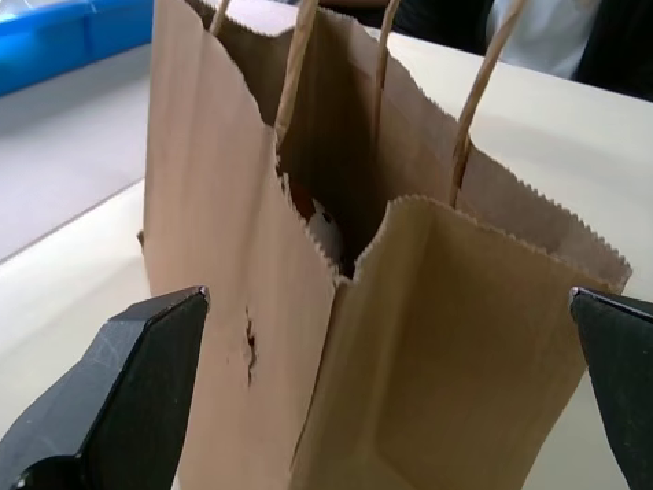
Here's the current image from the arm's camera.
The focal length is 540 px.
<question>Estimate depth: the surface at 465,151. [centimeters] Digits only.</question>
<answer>16.2</answer>
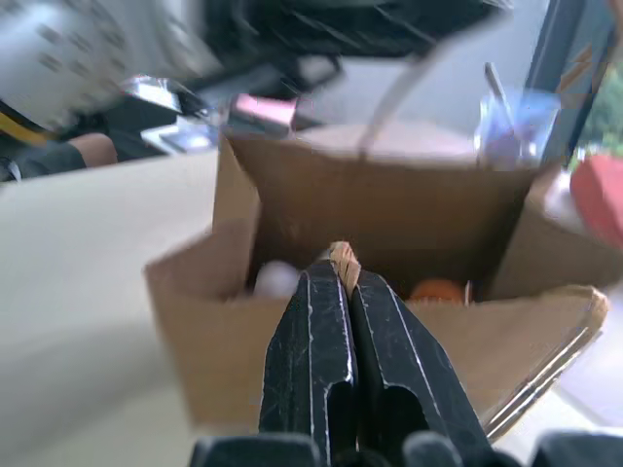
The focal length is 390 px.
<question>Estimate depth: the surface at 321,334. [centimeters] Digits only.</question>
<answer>6.4</answer>
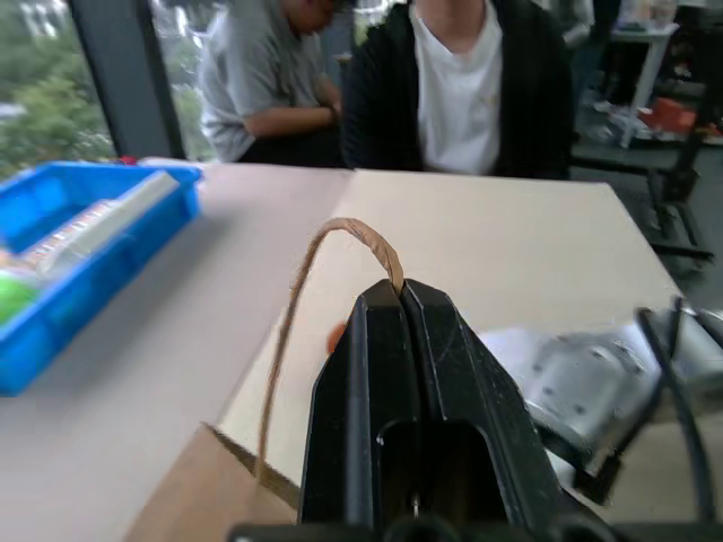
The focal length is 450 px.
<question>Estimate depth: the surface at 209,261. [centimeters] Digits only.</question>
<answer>50.3</answer>
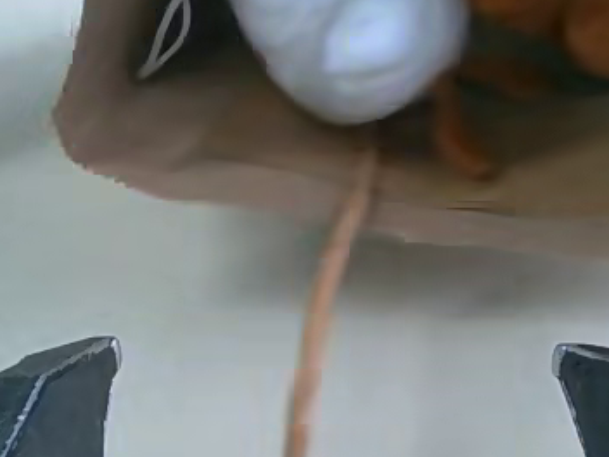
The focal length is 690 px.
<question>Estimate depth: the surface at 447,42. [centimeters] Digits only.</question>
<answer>16.3</answer>
